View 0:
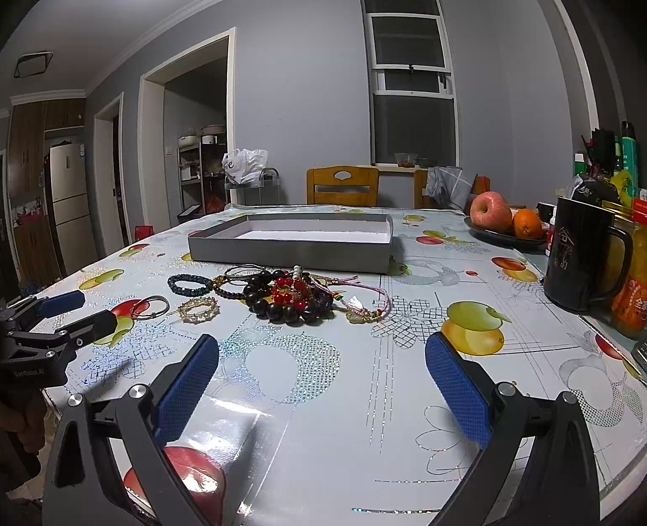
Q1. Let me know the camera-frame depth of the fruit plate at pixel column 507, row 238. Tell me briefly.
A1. Looks like 38.2 centimeters.

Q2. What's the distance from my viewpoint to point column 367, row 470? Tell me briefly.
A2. 8.6 centimeters from the camera.

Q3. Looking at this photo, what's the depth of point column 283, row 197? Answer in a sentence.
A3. Point column 283, row 197 sits about 162.0 centimeters away.

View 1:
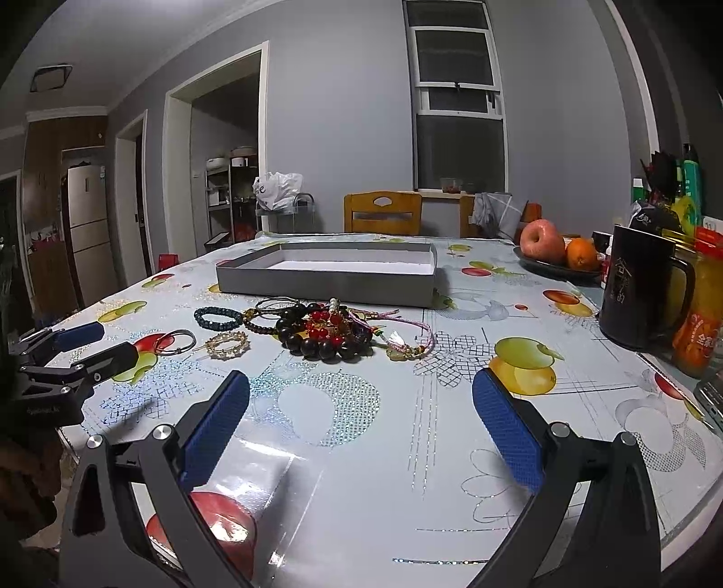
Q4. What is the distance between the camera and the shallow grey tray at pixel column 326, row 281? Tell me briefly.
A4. About 31.6 centimeters.

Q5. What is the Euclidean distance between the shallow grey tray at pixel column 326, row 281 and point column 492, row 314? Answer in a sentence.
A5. They're about 19.0 centimeters apart.

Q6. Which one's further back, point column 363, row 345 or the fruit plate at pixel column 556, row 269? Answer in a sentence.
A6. I'd go with the fruit plate at pixel column 556, row 269.

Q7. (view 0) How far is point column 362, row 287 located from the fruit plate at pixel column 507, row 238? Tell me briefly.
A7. approx 32.3 centimeters

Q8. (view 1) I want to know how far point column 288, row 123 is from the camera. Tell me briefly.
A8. Depth: 144.3 centimeters.

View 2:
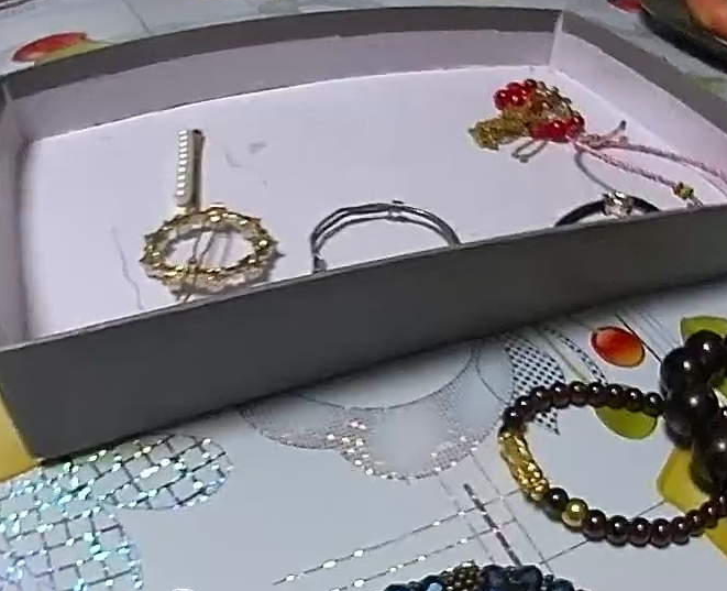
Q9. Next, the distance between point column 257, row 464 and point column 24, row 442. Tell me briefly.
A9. roughly 5.5 centimeters

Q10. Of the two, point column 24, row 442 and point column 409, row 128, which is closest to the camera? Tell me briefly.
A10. Should be point column 24, row 442.

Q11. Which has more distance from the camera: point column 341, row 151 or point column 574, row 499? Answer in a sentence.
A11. Point column 341, row 151 is farther.

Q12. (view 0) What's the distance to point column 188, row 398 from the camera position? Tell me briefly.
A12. About 7.5 centimeters.

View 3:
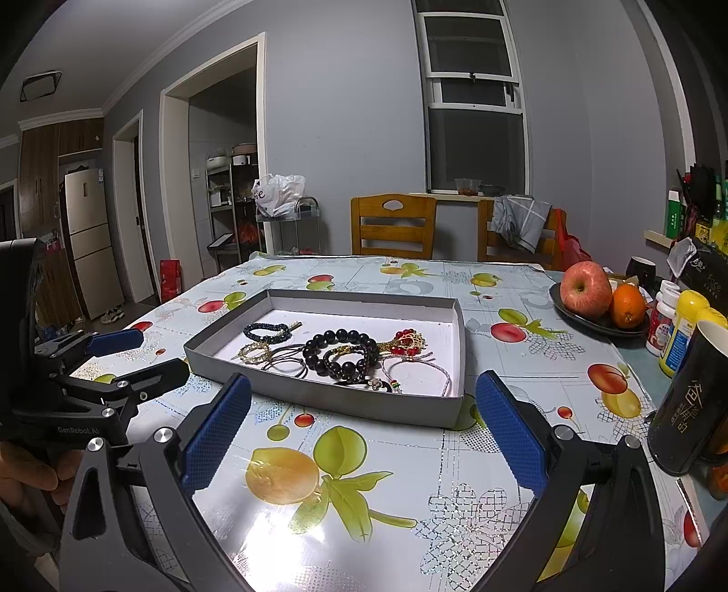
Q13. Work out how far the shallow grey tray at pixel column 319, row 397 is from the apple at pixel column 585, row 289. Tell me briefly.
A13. Just about 37.7 centimeters.

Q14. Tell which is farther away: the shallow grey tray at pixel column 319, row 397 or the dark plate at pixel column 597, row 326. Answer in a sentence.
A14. The dark plate is further away.

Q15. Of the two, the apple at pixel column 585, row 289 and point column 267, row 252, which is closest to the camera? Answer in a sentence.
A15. The apple at pixel column 585, row 289 is the nearer one.

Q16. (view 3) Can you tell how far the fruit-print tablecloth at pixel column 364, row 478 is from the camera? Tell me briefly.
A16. Maybe 16.9 centimeters.

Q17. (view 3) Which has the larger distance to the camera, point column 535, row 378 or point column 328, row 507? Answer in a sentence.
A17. My answer is point column 535, row 378.

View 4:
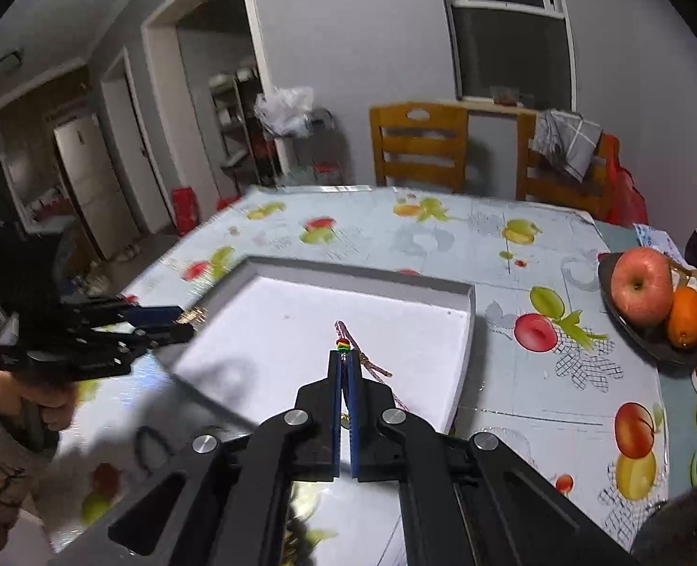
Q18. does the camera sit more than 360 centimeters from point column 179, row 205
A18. No

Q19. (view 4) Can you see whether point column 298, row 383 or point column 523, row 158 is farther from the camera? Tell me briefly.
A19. Farther: point column 523, row 158

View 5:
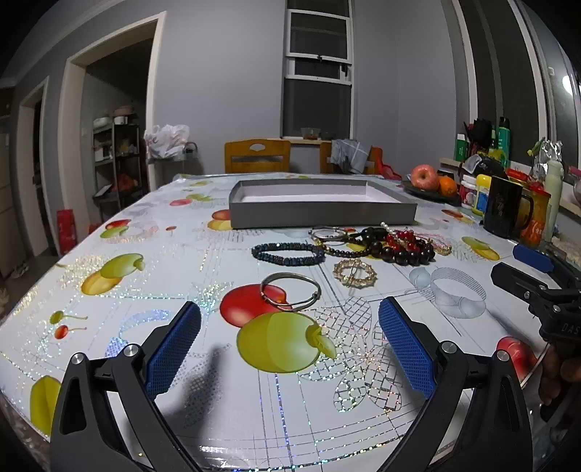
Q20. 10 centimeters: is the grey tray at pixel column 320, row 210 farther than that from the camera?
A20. Yes

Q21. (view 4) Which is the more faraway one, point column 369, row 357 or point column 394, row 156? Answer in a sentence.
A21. I think point column 394, row 156.

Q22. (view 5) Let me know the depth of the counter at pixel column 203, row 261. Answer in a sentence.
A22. Its depth is about 21.5 centimeters.

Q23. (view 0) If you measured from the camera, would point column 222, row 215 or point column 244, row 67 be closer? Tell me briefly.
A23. Closer: point column 222, row 215

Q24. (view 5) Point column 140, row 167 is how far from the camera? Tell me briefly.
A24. 230.4 centimeters from the camera.

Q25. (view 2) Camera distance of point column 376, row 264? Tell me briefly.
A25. Maybe 14.9 centimeters.

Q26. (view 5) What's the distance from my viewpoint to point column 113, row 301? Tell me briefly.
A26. 14.2 centimeters, roughly.

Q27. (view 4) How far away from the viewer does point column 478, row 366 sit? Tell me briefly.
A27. 23.9 centimeters or so.

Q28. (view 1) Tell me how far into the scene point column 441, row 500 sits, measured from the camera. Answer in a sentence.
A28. I'd estimate 9.3 centimeters.

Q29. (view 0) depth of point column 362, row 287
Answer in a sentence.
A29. The depth is 27.0 centimeters.

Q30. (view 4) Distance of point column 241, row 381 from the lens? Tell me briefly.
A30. 25.9 centimeters.

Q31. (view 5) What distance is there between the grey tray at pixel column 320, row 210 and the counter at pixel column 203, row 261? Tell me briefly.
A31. Around 16.7 centimeters, point to point.

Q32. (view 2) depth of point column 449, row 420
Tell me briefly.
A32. Close to 16.4 centimeters.

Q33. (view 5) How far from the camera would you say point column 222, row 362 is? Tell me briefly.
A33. About 11.1 centimeters from the camera.

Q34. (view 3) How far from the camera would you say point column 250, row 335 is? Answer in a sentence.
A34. I'd estimate 35.5 centimeters.

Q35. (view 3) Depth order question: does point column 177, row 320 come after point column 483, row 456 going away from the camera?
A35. Yes

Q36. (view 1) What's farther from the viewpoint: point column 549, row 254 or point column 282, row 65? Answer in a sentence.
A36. Point column 282, row 65, it's more distant.

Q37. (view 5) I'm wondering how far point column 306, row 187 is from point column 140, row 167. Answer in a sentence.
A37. That's roughly 281.4 centimeters.

